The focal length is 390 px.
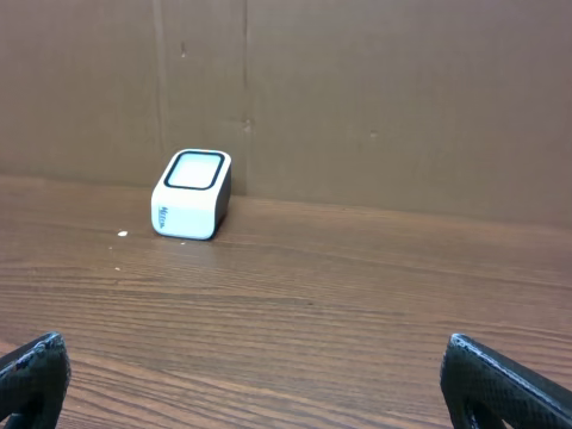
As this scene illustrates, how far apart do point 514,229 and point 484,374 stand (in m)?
0.581

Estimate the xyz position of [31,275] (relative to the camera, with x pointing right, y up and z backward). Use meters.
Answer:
(-0.292, -0.071, -0.419)

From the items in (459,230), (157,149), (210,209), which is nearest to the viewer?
(210,209)

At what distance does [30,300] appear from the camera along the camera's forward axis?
37.9 centimetres

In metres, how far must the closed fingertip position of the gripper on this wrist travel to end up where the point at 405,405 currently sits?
0.253

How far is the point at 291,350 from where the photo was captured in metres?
0.344

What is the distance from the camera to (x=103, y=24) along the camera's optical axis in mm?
575

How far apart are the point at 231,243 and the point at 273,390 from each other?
234 millimetres

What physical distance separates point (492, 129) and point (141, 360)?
0.537m

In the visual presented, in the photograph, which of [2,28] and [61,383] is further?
[2,28]

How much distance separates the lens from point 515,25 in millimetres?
511

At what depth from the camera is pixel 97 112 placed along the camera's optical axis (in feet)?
2.082

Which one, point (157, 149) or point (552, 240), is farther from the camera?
point (157, 149)

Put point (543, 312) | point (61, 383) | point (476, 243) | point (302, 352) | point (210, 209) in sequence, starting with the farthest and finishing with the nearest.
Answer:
1. point (476, 243)
2. point (210, 209)
3. point (543, 312)
4. point (302, 352)
5. point (61, 383)

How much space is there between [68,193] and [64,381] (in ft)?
2.095

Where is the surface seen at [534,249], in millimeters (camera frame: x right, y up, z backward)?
(324, -46, -533)

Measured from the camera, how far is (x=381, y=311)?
40.0 centimetres

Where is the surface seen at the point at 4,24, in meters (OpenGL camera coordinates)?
(-0.466, 0.315, -0.595)

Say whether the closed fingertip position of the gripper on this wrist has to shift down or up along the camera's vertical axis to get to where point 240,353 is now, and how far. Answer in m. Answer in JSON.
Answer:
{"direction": "down", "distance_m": 0.087}

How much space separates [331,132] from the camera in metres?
0.596

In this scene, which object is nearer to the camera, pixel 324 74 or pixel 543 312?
pixel 543 312

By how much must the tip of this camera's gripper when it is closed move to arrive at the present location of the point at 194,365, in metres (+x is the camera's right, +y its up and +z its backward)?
(-0.069, -0.093, -0.226)

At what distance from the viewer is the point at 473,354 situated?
85mm

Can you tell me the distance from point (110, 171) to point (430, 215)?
550 millimetres

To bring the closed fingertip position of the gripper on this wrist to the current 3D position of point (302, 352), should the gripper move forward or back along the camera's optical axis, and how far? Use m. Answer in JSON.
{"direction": "forward", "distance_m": 0.248}

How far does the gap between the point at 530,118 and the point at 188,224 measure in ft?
1.591

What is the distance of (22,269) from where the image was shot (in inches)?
16.83
